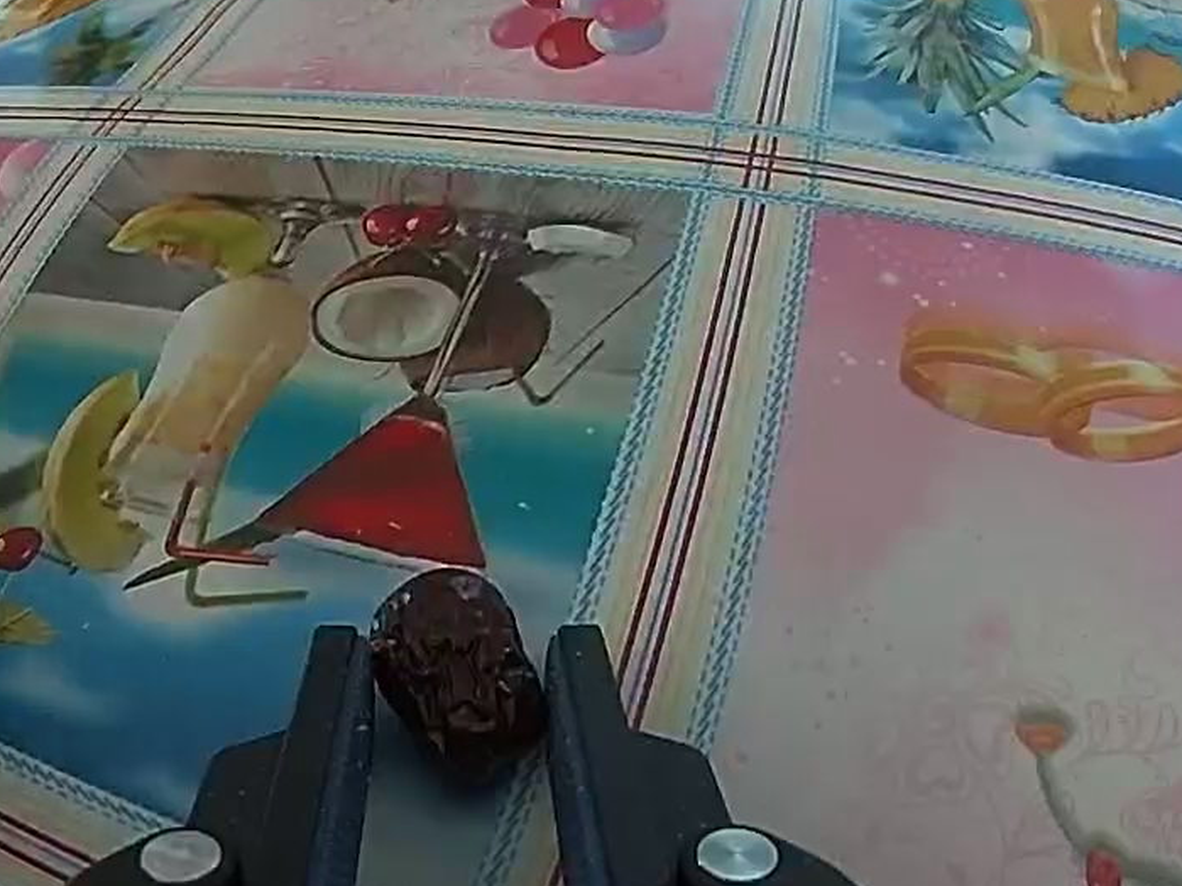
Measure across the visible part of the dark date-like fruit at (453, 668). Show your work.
Physical span ≈ 2.7 cm
Edge pixels: (416, 575), (498, 779)
Span in the image = sqrt((498 - 416)^2 + (779 - 575)^2) = 220 px
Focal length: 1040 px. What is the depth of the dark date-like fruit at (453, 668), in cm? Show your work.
Distance from the camera = focal length * physical span / span in the image = 1040 * 2.7 / 220 = 12.8 cm
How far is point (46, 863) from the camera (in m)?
0.120
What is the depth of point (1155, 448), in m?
0.131
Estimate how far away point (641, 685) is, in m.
0.125
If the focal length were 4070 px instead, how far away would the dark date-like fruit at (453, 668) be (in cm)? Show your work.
Distance from the camera = focal length * physical span / span in the image = 4070 * 2.7 / 220 = 50.0 cm
